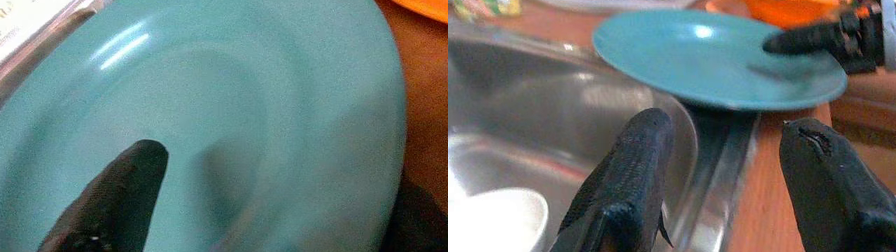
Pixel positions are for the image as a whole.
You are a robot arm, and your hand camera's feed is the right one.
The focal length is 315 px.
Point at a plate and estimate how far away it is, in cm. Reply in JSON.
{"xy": [704, 57], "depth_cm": 33.7}
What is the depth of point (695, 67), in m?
0.315
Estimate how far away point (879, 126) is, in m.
0.355
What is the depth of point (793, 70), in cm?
31.3
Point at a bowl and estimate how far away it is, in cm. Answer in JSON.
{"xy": [491, 224], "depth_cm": 31.3}
